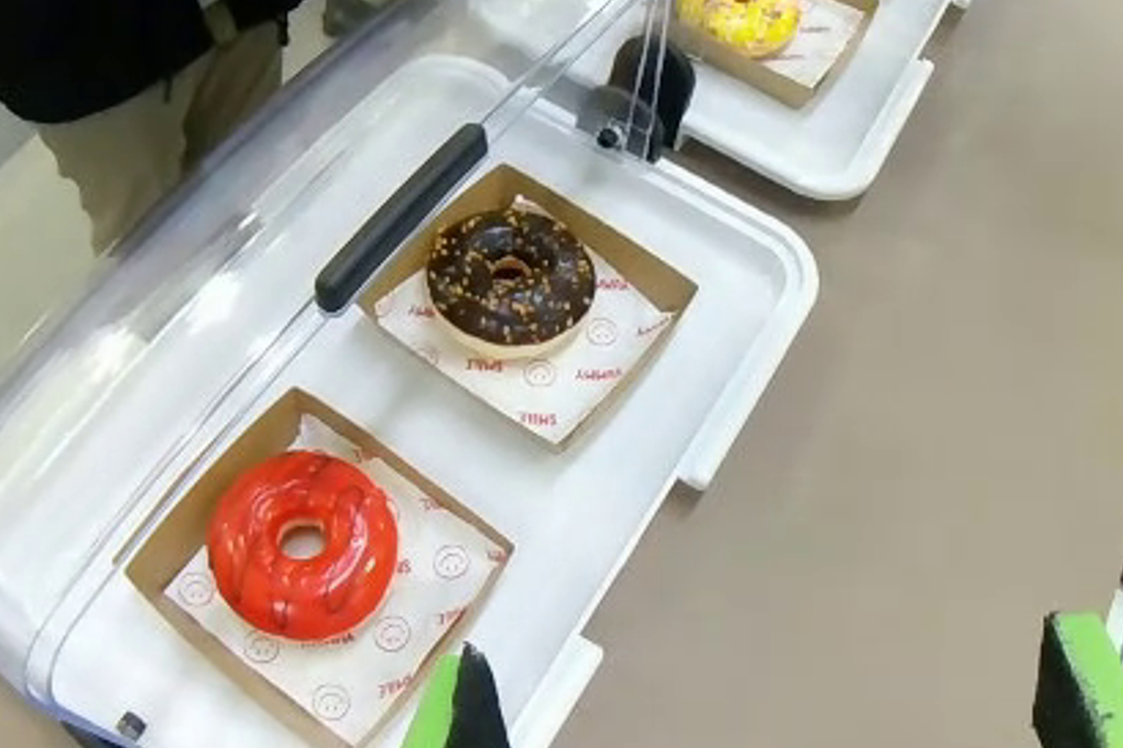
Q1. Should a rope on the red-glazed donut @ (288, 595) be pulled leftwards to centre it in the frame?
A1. No

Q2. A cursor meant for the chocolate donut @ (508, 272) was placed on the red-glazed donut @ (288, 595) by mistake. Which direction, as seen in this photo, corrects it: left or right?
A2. Right

